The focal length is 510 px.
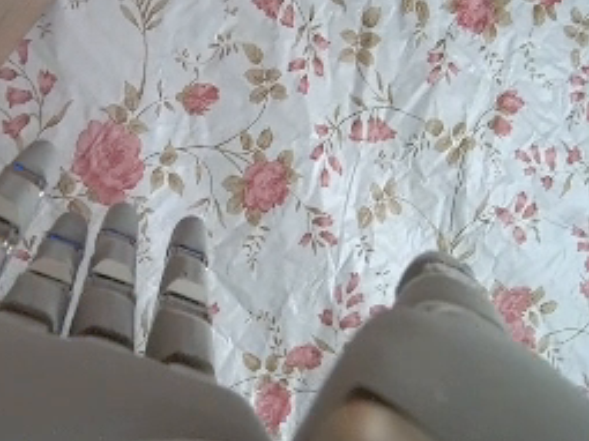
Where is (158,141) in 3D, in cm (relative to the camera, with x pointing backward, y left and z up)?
(-54.3, 14.9, 8.0)

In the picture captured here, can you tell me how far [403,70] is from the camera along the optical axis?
2.162ft

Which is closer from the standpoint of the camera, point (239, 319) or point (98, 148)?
point (98, 148)

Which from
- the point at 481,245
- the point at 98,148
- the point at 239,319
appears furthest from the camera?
the point at 481,245

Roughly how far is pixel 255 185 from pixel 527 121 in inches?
13.95

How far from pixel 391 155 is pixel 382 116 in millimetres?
44

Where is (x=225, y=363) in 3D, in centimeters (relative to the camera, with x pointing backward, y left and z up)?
(-59.5, 8.3, -15.3)

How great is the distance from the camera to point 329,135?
62.7 centimetres

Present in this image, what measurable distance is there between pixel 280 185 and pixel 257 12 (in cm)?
18.0

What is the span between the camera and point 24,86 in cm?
47.5

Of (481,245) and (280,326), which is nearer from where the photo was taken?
(280,326)

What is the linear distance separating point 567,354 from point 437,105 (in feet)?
1.139

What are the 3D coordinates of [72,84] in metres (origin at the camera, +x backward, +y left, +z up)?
(-0.496, 0.229, 0.132)

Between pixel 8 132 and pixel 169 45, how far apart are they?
0.194 metres

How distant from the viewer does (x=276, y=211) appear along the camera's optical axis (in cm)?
60.4

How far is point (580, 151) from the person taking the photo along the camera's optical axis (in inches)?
30.23

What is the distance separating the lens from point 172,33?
1.779ft

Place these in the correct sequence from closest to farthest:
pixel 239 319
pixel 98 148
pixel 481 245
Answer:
pixel 98 148 → pixel 239 319 → pixel 481 245

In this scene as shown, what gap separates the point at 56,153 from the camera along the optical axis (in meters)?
0.493

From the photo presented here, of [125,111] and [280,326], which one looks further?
[280,326]

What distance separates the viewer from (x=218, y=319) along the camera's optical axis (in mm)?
588

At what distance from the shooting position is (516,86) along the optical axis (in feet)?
2.369

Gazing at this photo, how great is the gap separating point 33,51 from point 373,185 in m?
0.410
